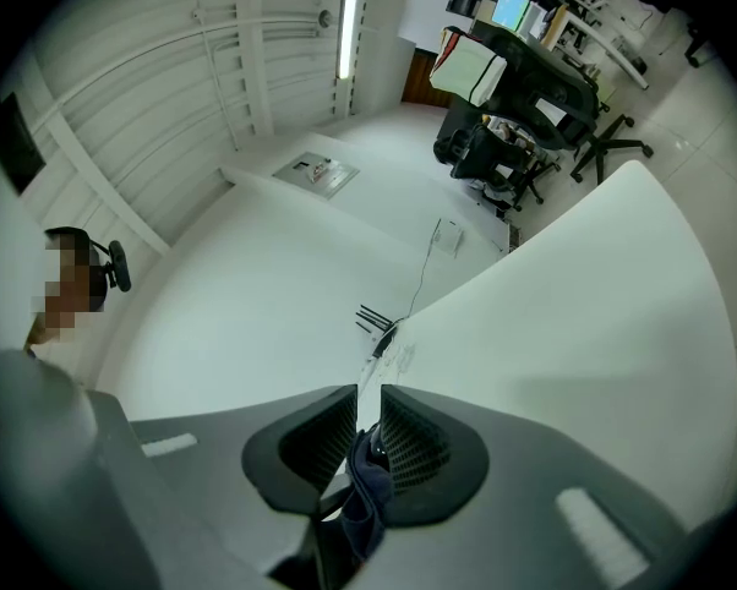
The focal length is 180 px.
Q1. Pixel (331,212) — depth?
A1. Around 1242 millimeters.

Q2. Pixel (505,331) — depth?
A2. Around 219 millimeters.

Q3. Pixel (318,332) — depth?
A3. Around 1107 millimeters.

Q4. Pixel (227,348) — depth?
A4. Around 976 millimeters.

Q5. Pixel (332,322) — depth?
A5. Around 1140 millimeters.

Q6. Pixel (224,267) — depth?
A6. Around 1153 millimeters.

